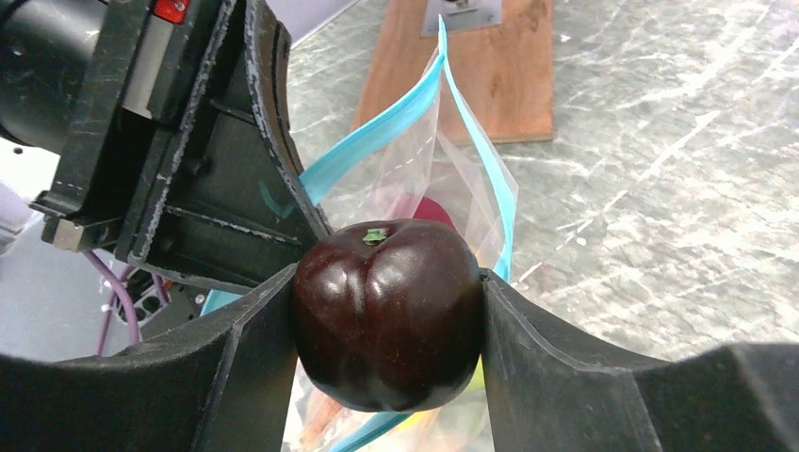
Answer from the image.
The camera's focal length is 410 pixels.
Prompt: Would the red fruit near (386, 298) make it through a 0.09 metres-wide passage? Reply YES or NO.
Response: YES

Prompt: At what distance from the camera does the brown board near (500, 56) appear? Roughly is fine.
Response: 0.46 metres

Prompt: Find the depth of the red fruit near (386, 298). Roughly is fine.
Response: 0.11 metres

